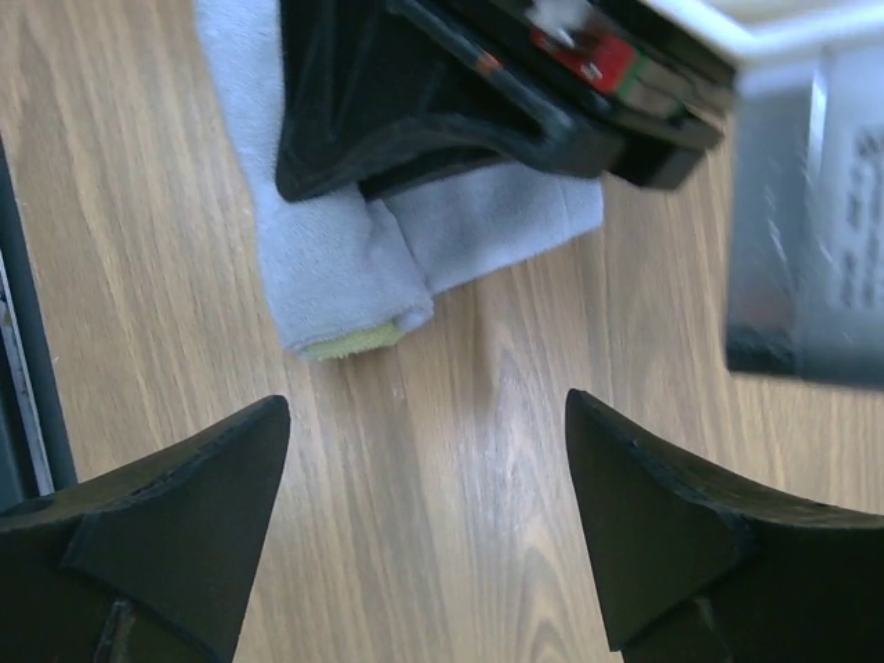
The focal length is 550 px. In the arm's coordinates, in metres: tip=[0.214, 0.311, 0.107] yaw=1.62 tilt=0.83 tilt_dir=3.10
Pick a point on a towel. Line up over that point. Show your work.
Towel: at (354, 270)
Where the gripper would land: (414, 372)
Gap right in the picture ≈ -0.021 m
Gap up in the picture ≈ 0.039 m
Picture right, in the arm's axes = (cos(yaw), sin(yaw)) = (cos(1.62), sin(1.62)) = (-0.049, 0.999)
Picture up, in the arm's axes = (-sin(yaw), cos(yaw)) = (-0.999, -0.049)
Move = gap right * picture right + gap up * picture up = -0.021 * (-0.049, 0.999) + 0.039 * (-0.999, -0.049) = (-0.038, -0.023) m
Goal = tip + move = (0.214, 0.311) + (-0.038, -0.023) = (0.176, 0.288) m
Distance to move = sqrt((-0.038)^2 + (-0.023)^2) = 0.044 m
Lined up before the move (within 0.02 m)? 0.044 >= 0.02, so no
